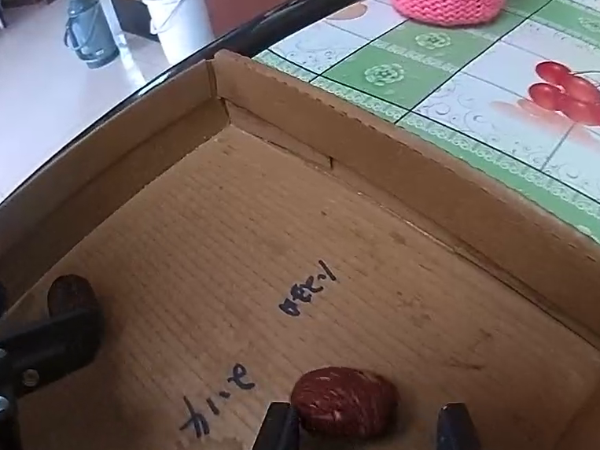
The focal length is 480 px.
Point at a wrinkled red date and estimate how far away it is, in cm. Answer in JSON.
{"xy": [333, 400], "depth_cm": 12.2}
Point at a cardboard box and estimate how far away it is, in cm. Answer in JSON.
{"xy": [241, 183], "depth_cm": 19.0}
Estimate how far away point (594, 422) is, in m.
0.118
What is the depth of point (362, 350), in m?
0.148
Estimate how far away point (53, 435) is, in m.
0.134
